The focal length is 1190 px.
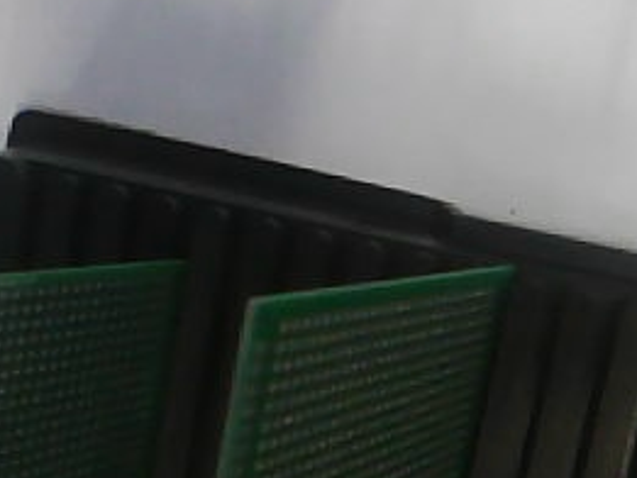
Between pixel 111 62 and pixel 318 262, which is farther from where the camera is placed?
pixel 111 62

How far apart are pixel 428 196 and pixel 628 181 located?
0.129ft

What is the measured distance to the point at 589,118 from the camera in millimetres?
233

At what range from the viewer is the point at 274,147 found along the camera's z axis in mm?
246

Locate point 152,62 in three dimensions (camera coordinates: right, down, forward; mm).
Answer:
(-34, -36, 252)

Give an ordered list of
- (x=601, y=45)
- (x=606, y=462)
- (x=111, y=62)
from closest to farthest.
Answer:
1. (x=606, y=462)
2. (x=601, y=45)
3. (x=111, y=62)

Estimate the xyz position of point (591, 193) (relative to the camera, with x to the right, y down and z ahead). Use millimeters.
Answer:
(54, -9, 233)

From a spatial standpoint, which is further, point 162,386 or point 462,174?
point 462,174

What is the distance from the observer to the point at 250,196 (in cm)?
23.0

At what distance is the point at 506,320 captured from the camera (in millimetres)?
203

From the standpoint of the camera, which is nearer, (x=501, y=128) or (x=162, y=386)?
(x=162, y=386)

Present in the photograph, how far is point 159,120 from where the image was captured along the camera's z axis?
0.824 feet

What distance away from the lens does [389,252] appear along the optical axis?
20.8 cm

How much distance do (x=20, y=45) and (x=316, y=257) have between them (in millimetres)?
90

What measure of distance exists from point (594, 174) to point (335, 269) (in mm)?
59

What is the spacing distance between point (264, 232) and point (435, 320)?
4.3 centimetres

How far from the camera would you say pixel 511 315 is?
0.203m

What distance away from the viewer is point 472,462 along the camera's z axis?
209 millimetres

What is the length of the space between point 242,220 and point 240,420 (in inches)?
3.07

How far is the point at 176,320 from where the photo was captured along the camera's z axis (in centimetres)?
21.4

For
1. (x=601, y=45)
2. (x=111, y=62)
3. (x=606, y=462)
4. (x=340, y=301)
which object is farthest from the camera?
(x=111, y=62)

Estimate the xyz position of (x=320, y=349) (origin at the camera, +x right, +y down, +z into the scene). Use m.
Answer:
(0.000, 0.014, 0.152)
